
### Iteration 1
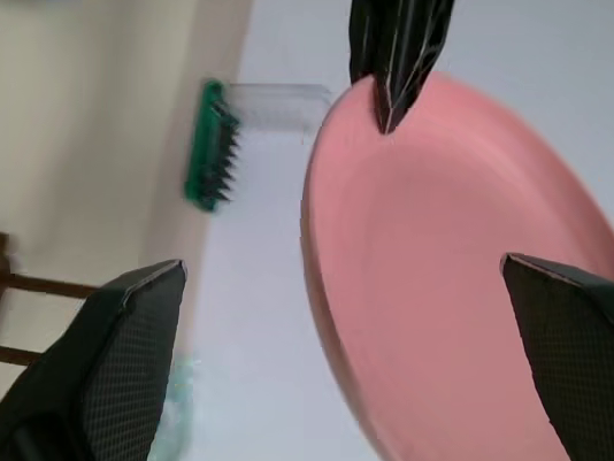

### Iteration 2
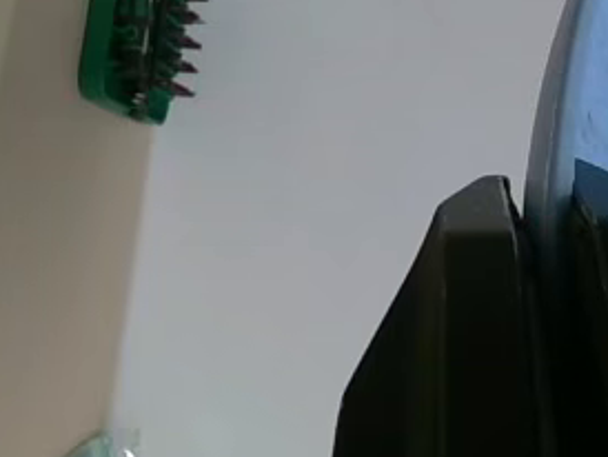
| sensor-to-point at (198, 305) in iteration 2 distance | 23 inches. |
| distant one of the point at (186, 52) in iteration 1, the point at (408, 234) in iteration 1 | The point at (186, 52) in iteration 1. |
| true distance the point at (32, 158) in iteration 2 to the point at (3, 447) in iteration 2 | 5 inches. |
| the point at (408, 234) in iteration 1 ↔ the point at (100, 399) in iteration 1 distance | 5 inches. |
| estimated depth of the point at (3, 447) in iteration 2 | 18 inches. |
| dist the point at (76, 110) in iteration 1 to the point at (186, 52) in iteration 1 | 8 inches. |
